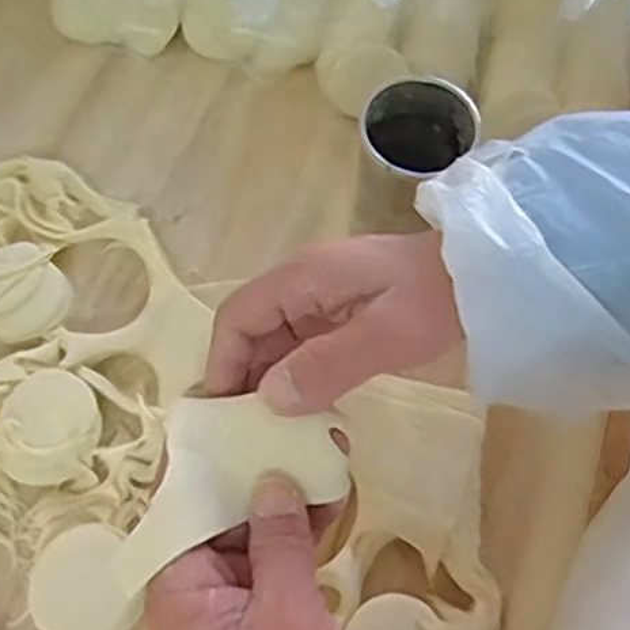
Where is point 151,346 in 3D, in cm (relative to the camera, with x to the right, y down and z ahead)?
(-10.9, 2.1, 53.2)

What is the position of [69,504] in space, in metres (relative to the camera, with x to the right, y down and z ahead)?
(-0.153, 0.117, 0.507)

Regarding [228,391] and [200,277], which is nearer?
[228,391]

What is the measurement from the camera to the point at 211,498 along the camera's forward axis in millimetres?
302

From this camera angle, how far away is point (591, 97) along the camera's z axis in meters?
0.568

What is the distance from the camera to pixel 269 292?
1.026ft

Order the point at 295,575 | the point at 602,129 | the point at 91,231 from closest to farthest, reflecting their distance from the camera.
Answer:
the point at 295,575, the point at 602,129, the point at 91,231

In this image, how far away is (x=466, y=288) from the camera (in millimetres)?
295

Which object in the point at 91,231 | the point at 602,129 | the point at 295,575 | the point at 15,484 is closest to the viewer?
the point at 295,575

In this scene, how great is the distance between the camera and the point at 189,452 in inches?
12.04

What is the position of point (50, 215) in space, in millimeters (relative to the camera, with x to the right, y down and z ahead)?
(-190, -72, 567)

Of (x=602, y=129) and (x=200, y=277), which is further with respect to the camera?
(x=200, y=277)

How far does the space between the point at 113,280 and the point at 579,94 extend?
14.33 inches

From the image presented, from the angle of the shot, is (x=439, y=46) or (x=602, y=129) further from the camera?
(x=439, y=46)

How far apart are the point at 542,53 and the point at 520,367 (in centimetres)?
36.3

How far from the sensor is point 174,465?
30.4 cm

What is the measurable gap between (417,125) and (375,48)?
12.5cm

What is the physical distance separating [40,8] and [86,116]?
0.108 metres

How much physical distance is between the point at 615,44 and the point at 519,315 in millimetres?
339

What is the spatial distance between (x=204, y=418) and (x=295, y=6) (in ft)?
1.261

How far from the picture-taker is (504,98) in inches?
23.10

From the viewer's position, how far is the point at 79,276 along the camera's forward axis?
561mm

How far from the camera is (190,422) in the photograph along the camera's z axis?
1.021ft
